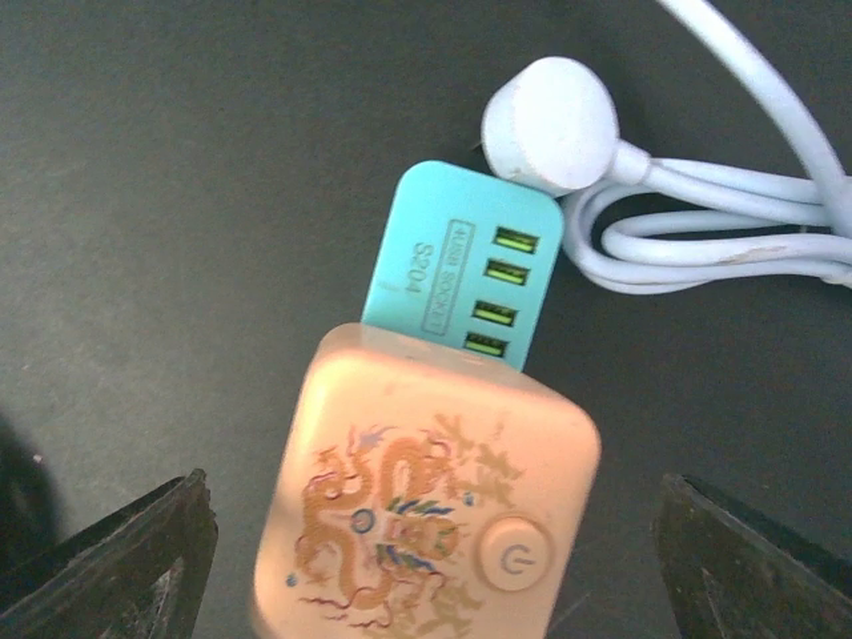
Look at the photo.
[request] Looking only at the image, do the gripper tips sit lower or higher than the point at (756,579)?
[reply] Higher
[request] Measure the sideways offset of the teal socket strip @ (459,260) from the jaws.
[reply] 0.7 centimeters right
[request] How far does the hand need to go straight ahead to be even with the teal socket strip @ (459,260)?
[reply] About 6.9 centimeters
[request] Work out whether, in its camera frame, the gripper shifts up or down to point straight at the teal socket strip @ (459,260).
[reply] Up
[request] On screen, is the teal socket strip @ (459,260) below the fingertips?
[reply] No
